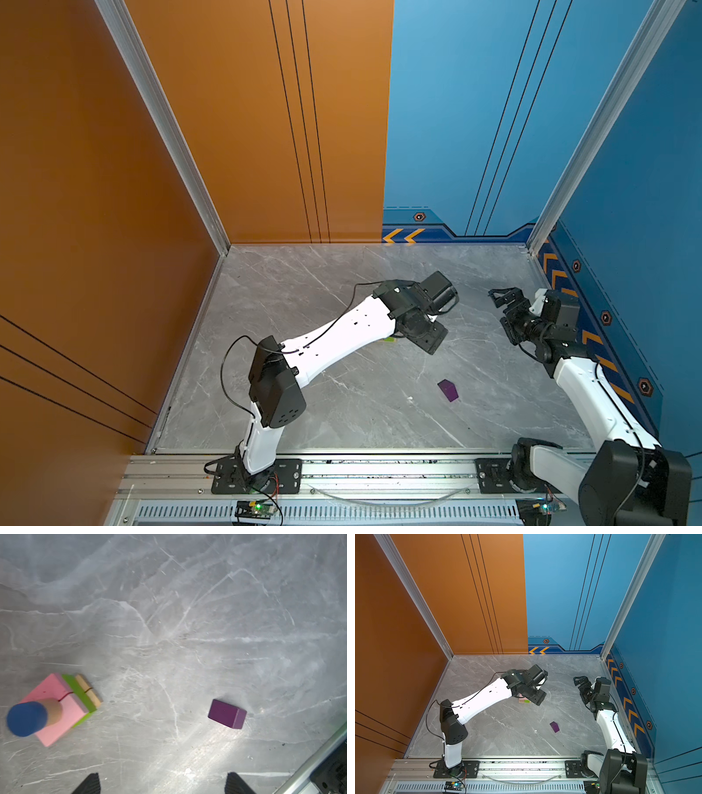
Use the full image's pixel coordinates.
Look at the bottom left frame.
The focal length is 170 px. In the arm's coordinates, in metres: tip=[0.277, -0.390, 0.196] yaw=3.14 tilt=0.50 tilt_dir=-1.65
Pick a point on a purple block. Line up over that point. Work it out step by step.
Purple block: pixel (226, 713)
Going straight down, the gripper lands at: (157, 722)
Error right in the picture ≈ 0.102 m
Error up in the picture ≈ 0.014 m
Picture right, in the arm's axes = (cos(yaw), sin(yaw)) = (cos(3.14), sin(3.14)) = (-1.000, 0.002)
Picture up, in the arm's axes = (-sin(yaw), cos(yaw)) = (-0.002, -1.000)
Move = error right × picture right + error up × picture up = 0.102 × (-1.000, 0.002) + 0.014 × (-0.002, -1.000) = (-0.102, -0.014) m
New position = tip + move = (0.277, -0.390) + (-0.102, -0.014) = (0.175, -0.404) m
Length of the move = √((-0.102)² + (-0.014)²) = 0.103 m
Lined up already (within 0.02 m)? 0.103 ≥ 0.02, so no
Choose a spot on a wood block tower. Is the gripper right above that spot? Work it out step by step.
Wood block tower: pixel (71, 704)
Going straight down, the gripper lands at: (157, 722)
Error right in the picture ≈ -0.104 m
Error up in the picture ≈ 0.032 m
Picture right, in the arm's axes = (cos(yaw), sin(yaw)) = (cos(3.14), sin(3.14)) = (-1.000, 0.002)
Picture up, in the arm's axes = (-sin(yaw), cos(yaw)) = (-0.002, -1.000)
Move = error right × picture right + error up × picture up = -0.104 × (-1.000, 0.002) + 0.032 × (-0.002, -1.000) = (0.104, -0.032) m
New position = tip + move = (0.277, -0.390) + (0.104, -0.032) = (0.381, -0.422) m
Length of the move = √(0.104² + (-0.032)²) = 0.109 m
Lined up (within 0.02 m)? 0.109 ≥ 0.02, so no
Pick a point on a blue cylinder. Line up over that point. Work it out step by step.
Blue cylinder: pixel (27, 718)
Going straight down, the gripper lands at: (157, 722)
Error right in the picture ≈ -0.125 m
Error up in the picture ≈ 0.023 m
Picture right, in the arm's axes = (cos(yaw), sin(yaw)) = (cos(3.14), sin(3.14)) = (-1.000, 0.002)
Picture up, in the arm's axes = (-sin(yaw), cos(yaw)) = (-0.002, -1.000)
Move = error right × picture right + error up × picture up = -0.125 × (-1.000, 0.002) + 0.023 × (-0.002, -1.000) = (0.125, -0.023) m
New position = tip + move = (0.277, -0.390) + (0.125, -0.023) = (0.402, -0.413) m
Length of the move = √(0.125² + (-0.023)²) = 0.127 m
Lined up already (within 0.02 m)? 0.127 ≥ 0.02, so no
